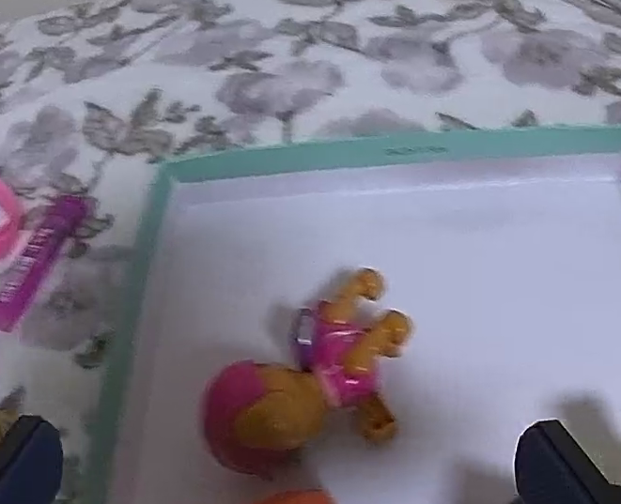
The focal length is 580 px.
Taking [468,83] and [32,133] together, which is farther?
[32,133]

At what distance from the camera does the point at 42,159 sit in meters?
0.326

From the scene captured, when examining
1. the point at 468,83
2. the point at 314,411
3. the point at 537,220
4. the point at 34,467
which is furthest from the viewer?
the point at 468,83

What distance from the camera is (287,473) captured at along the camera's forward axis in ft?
0.637

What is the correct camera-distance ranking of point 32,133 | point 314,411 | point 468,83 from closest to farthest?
1. point 314,411
2. point 468,83
3. point 32,133

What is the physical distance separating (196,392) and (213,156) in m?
0.104

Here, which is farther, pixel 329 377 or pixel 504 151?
pixel 504 151

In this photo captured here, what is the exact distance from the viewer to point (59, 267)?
27.3 cm

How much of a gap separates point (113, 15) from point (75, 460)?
35.4 centimetres

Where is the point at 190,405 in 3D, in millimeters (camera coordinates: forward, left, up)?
(216, 46, -60)

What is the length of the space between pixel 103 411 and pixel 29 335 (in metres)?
0.087

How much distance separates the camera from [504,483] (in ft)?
0.585

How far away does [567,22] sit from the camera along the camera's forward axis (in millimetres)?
320

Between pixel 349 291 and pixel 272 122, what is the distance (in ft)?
0.432

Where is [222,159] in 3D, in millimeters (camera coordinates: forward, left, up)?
(255, 39, 42)

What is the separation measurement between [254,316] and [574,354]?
128mm

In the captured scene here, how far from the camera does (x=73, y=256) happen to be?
0.275 m

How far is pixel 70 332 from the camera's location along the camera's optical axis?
248 millimetres

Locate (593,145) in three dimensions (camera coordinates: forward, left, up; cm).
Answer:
(23.4, -12.7, 4.7)

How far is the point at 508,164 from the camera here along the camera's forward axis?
246 mm

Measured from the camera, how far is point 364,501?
18.4cm

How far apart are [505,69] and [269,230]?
0.164m

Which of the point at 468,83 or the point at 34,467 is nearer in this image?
the point at 34,467
